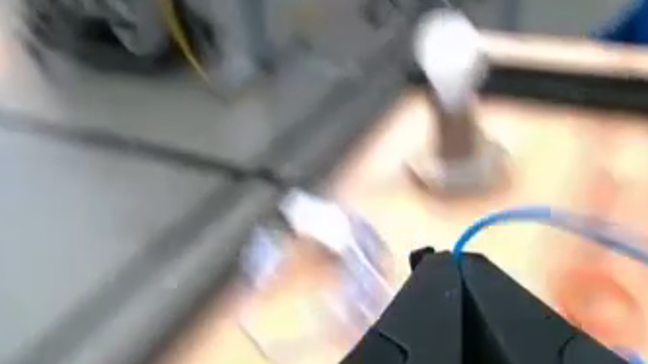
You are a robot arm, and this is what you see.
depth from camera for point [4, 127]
Roughly 288 cm from the viewpoint.

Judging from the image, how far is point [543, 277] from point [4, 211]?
224 cm

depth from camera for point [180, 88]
300 cm from the camera.

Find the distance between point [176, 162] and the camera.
It's 243 cm away.

